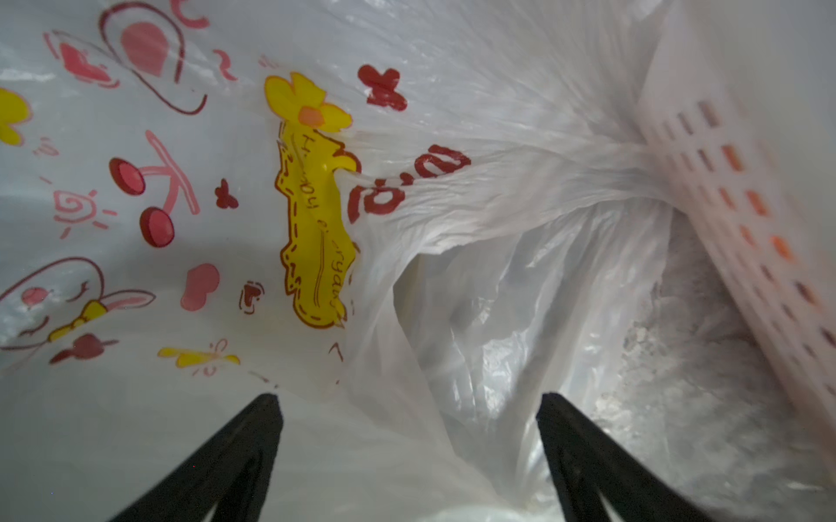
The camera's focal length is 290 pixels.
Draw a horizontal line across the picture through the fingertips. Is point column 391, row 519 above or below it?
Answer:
In the picture, point column 391, row 519 is below the fingertips.
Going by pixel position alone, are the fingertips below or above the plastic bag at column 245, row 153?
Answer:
In the photo, the fingertips are below the plastic bag at column 245, row 153.
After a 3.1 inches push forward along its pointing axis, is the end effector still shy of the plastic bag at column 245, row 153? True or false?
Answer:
True.
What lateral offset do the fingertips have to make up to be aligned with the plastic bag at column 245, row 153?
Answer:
It comes to 9.7 centimetres left.
